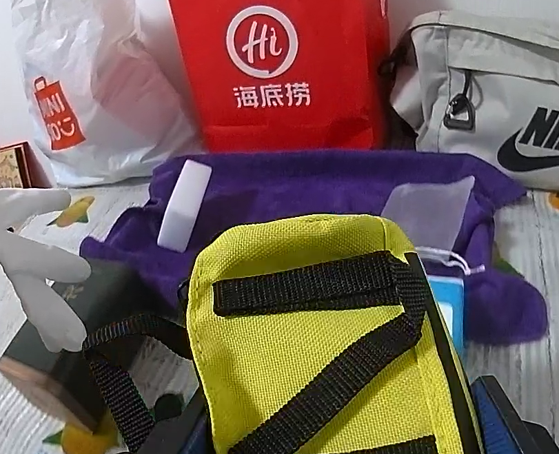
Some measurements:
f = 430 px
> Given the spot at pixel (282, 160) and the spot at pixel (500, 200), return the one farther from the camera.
The spot at pixel (282, 160).
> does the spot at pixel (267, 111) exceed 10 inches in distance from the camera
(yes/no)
Yes.
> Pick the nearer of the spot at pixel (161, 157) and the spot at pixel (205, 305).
The spot at pixel (205, 305).
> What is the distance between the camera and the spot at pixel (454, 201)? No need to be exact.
About 14 inches.
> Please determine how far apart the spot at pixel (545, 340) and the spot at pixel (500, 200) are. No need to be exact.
About 7 inches.
